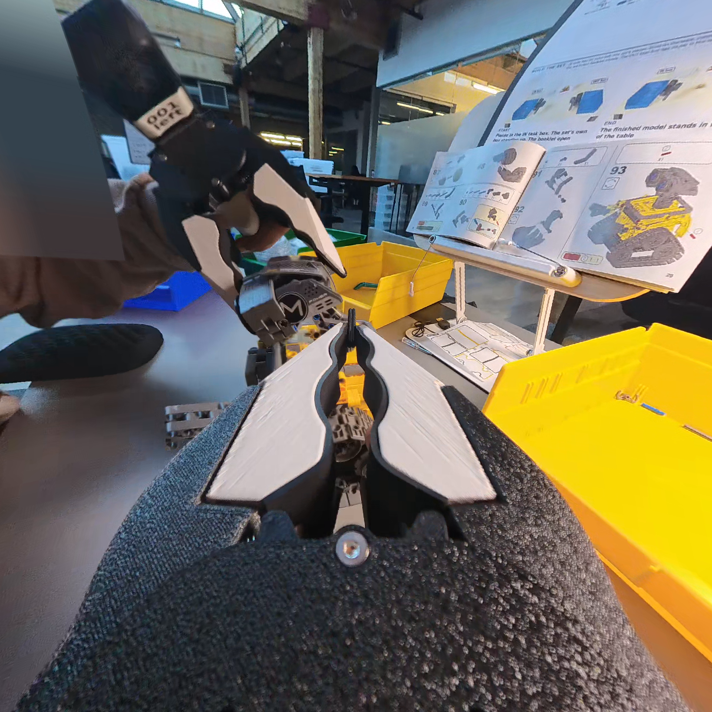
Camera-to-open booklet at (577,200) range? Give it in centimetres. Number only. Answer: 32.4
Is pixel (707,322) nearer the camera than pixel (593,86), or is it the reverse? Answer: pixel (593,86)
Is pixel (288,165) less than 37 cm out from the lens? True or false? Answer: True.
